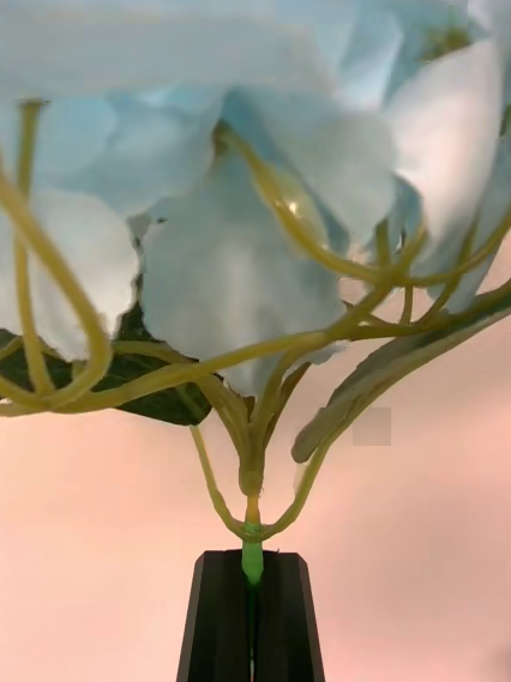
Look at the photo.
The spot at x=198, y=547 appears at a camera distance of 20.7 cm.
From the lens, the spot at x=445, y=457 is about 19.9 cm away.
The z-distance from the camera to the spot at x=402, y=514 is 20.3 cm.
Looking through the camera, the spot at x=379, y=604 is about 20.9 cm away.
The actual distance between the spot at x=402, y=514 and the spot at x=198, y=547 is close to 9.0 cm.
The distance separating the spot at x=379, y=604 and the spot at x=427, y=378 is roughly 10.4 cm.
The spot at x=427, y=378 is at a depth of 19.5 cm.
